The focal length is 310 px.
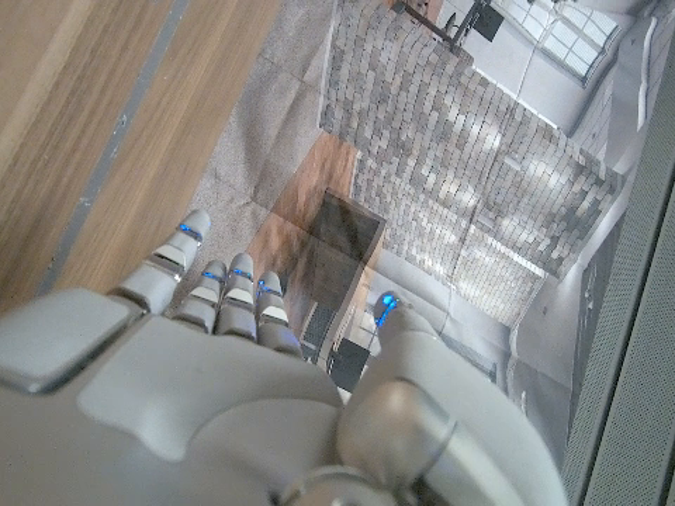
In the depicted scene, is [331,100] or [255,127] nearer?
[255,127]

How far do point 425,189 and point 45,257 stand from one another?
22.87 inches

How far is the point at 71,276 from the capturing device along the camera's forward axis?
0.741 feet

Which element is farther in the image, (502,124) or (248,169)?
(502,124)

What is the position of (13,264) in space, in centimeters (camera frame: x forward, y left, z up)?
(16.4, 19.5, -0.6)

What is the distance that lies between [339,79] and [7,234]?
21.97 inches

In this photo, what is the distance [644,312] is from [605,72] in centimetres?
98.5

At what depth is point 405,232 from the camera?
0.598m

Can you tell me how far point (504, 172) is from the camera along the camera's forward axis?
69.0 cm

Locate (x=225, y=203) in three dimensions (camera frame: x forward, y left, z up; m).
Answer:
(0.504, 0.189, 0.078)

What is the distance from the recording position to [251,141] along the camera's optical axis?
20.69 inches

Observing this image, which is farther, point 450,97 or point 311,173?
point 450,97

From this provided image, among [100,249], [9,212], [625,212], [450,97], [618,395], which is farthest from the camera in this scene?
[618,395]

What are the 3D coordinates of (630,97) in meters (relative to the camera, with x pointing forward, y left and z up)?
(0.826, -0.668, 0.331)

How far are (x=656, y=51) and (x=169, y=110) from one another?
44.23 inches

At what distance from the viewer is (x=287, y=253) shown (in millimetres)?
537

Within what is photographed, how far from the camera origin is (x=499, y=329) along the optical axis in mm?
653

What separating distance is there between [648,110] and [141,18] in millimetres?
1078

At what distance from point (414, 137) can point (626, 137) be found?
21.18 inches

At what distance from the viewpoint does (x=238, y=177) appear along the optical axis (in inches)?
20.33

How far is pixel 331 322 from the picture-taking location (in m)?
0.551

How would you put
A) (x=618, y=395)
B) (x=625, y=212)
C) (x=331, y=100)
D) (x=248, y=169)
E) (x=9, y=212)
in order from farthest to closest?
(x=618, y=395), (x=625, y=212), (x=331, y=100), (x=248, y=169), (x=9, y=212)

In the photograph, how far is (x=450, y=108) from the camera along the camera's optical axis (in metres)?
0.666
